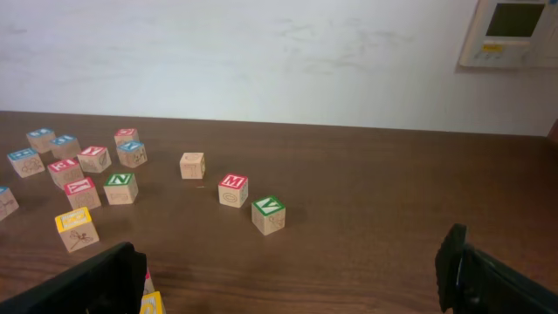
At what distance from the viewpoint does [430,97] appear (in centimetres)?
59.1

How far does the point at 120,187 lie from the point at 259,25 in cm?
37.6

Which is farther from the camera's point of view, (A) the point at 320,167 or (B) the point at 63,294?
(A) the point at 320,167

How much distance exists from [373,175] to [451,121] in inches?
11.46

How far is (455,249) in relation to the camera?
0.278ft

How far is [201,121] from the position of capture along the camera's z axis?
0.626 m

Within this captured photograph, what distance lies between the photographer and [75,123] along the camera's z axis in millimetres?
591

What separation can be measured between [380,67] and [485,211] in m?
0.320

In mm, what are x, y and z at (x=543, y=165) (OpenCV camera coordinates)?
(478, 15, 512)

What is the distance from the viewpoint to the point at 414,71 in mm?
568

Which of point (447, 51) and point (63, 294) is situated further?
point (447, 51)

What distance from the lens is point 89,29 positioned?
0.546 m

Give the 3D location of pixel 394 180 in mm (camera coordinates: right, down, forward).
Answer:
(183, 38, 450)

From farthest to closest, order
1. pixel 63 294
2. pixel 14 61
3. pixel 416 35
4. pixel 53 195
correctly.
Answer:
pixel 14 61, pixel 416 35, pixel 53 195, pixel 63 294

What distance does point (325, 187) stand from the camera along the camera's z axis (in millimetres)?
428

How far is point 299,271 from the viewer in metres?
0.295

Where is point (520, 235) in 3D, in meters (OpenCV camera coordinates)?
(0.304, 0.098, 0.356)

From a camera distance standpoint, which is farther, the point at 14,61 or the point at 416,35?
the point at 14,61

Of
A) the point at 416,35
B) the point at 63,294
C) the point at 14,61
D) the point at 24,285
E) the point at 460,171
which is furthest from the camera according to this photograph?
the point at 14,61

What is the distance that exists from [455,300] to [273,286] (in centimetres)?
21.9

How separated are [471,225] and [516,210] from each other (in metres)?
0.091

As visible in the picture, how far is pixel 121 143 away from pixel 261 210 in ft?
1.003

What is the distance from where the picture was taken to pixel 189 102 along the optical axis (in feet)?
2.017
